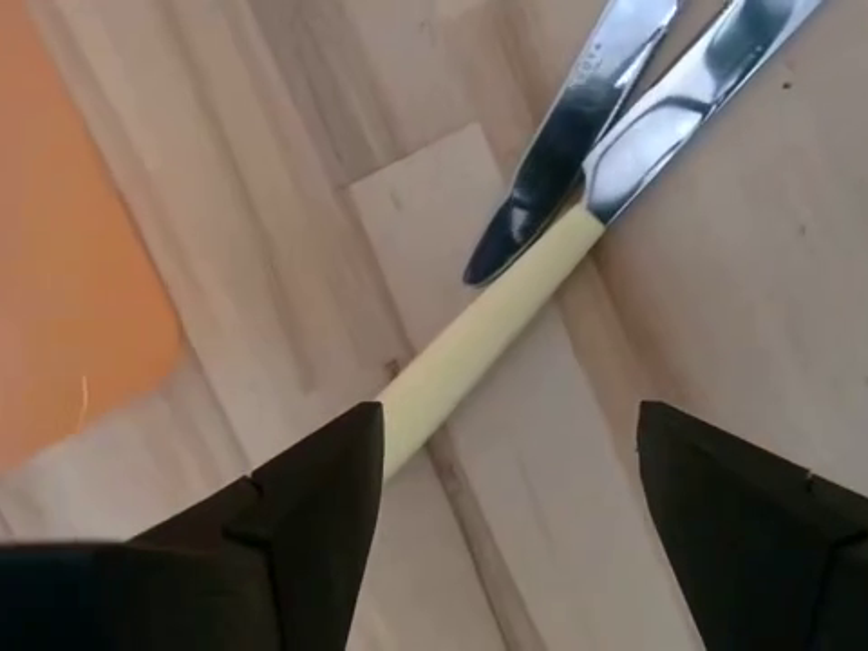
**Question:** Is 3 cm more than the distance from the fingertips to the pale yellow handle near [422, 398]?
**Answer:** Nope

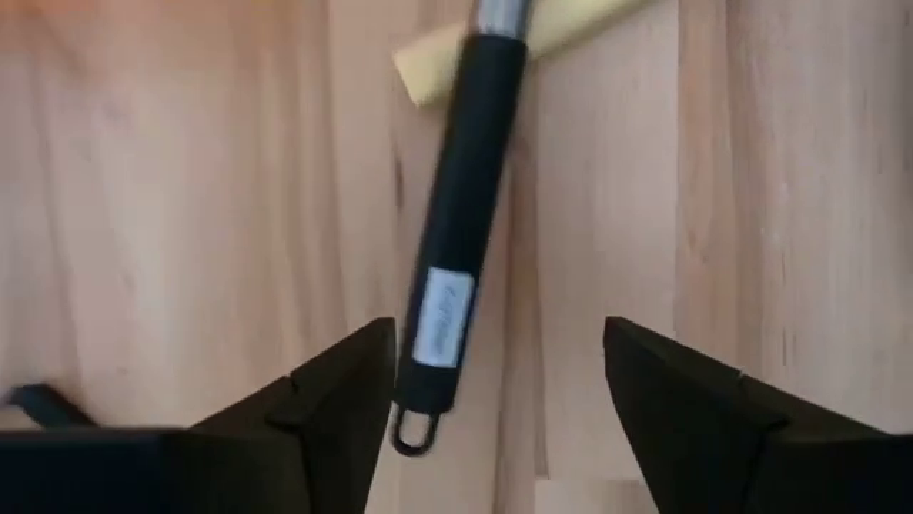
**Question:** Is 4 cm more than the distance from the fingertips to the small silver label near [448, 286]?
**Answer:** Yep

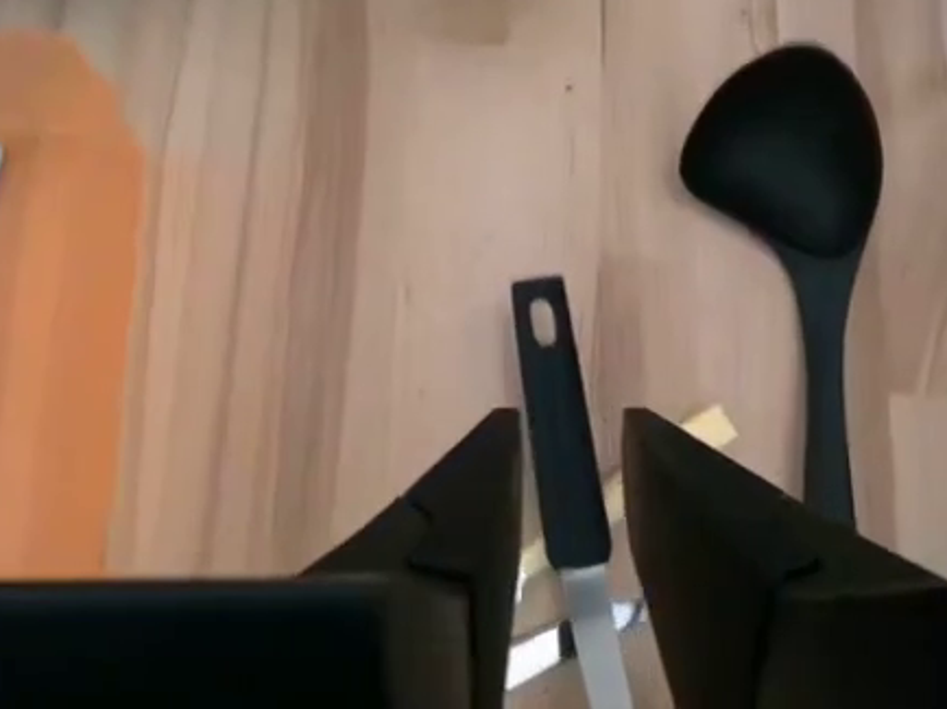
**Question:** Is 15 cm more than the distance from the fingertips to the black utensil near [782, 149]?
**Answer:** Nope

